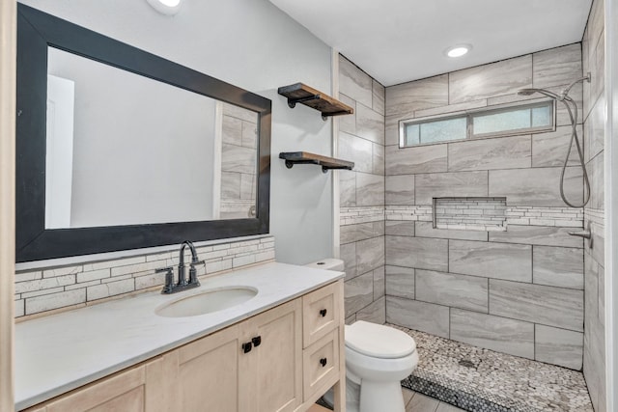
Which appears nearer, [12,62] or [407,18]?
[12,62]

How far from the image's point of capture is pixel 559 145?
2.40m

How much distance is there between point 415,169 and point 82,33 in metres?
2.68

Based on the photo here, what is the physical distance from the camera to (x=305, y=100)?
204cm

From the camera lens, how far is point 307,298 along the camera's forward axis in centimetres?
133

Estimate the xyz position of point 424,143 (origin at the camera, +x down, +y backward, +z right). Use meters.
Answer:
(-0.61, -3.03, 1.12)

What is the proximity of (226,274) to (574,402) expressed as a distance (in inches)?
89.6

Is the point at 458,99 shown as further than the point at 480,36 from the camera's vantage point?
Yes

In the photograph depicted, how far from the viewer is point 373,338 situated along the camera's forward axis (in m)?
1.94

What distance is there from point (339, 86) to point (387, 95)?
902 mm

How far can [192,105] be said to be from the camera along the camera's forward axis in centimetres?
148

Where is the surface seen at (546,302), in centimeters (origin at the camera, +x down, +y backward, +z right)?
(75, -244, 184)

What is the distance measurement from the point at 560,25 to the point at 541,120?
0.68m

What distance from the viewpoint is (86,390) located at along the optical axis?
0.67 metres

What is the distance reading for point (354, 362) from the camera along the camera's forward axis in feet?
5.98

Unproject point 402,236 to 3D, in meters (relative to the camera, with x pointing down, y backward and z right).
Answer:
(0.31, -3.11, 0.92)

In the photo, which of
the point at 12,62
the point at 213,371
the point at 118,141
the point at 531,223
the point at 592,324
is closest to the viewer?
the point at 12,62

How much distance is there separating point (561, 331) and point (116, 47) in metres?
3.30

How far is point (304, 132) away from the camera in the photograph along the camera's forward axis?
216 cm

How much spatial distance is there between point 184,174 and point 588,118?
99.1 inches

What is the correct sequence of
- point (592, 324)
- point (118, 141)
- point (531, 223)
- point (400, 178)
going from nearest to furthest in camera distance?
point (118, 141), point (592, 324), point (531, 223), point (400, 178)

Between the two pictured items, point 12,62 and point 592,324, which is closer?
point 12,62

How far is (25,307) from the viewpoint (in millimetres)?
965
